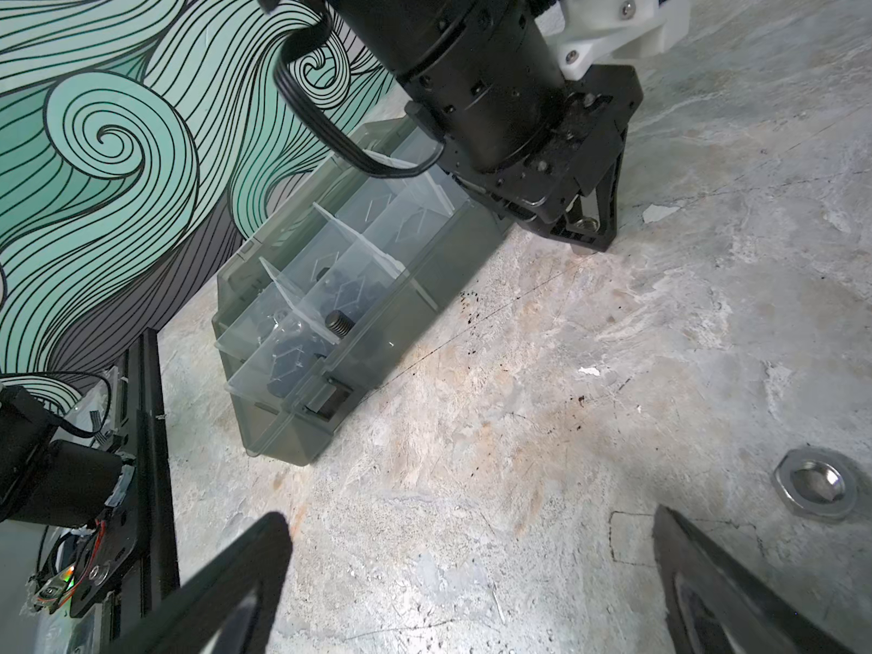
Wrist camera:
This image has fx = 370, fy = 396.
Input: does the gripper need to shift left to line up with the grey-green organizer box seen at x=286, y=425
Output: Yep
Input: does the gripper need to shift left to line up with the outer nut seen at x=813, y=480
Output: Nope
Input: Compute the distance along the gripper's forward axis from the finger tips to the grey-green organizer box. [centimetres]
Output: The grey-green organizer box: 12.1 cm.
